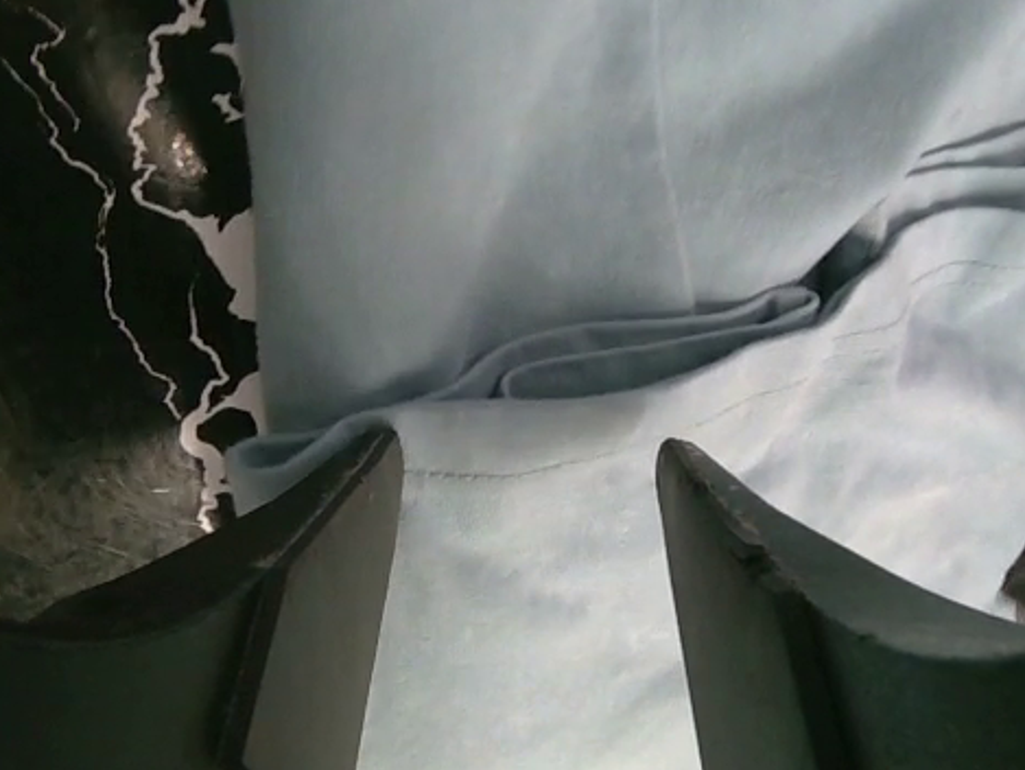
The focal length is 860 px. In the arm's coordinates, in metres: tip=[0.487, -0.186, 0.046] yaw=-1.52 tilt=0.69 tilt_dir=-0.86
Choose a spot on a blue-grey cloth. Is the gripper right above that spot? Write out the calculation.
Blue-grey cloth: at (654, 138)
Going straight down, the gripper lands at: (502, 432)
Error right in the image ~ 0.034 m
Error up in the image ~ 0.048 m
Image right, in the arm's axes = (cos(yaw), sin(yaw)) = (cos(-1.52), sin(-1.52)) = (0.051, -0.999)
Image up, in the arm's axes = (-sin(yaw), cos(yaw)) = (0.999, 0.051)
Move = error right * image right + error up * image up = 0.034 * (0.051, -0.999) + 0.048 * (0.999, 0.051) = (0.050, -0.032) m
New position = tip + move = (0.487, -0.186) + (0.050, -0.032) = (0.537, -0.218) m
Length of the move = sqrt(0.050**2 + (-0.032)**2) = 0.059 m
Lined up (within 0.02 m)? 0.059 >= 0.02, so no
